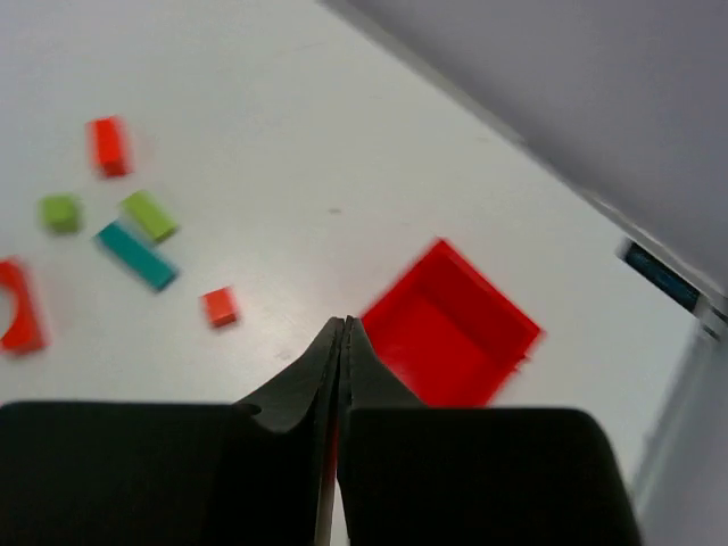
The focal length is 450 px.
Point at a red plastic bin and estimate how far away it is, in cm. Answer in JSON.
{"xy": [448, 334], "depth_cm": 43.7}
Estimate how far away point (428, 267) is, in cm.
39.3
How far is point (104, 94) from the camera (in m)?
0.463
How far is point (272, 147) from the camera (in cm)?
47.6
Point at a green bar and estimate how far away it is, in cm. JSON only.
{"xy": [140, 205], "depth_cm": 41.7}
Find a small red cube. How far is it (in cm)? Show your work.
Position in the image: (221, 307)
Edge pixels: (215, 290), (226, 324)
Span in pixels = sqrt((226 - 215)^2 + (324 - 290)^2) = 36 px
Physical span: about 3.1 cm
Depth = focal length * physical span / span in pixels = 450 * 3.1 / 36 = 38.8 cm
